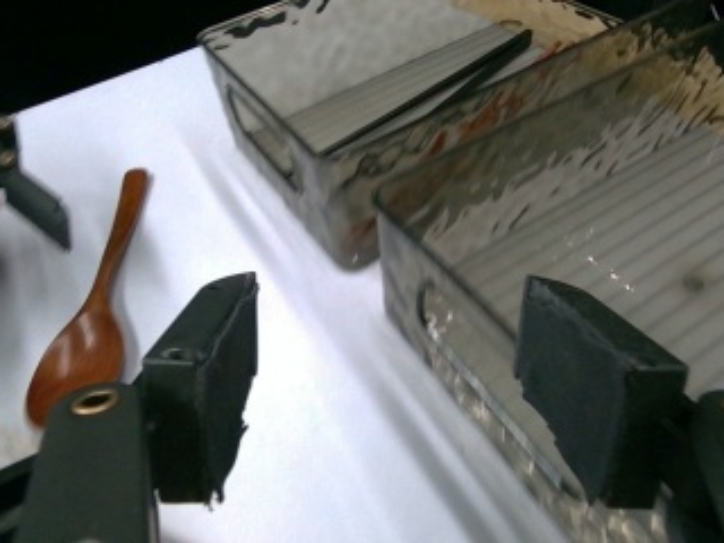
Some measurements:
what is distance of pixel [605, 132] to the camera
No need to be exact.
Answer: 25cm
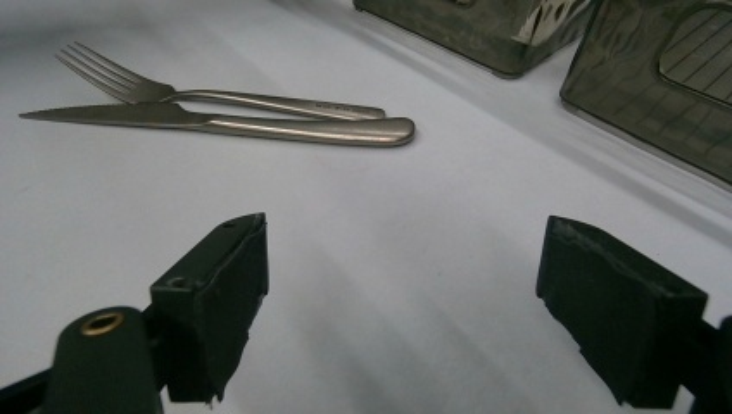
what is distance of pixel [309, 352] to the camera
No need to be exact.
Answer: 12cm
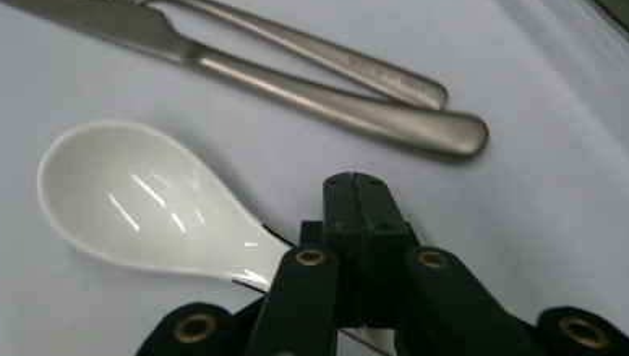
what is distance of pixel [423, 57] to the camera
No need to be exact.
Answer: 13cm
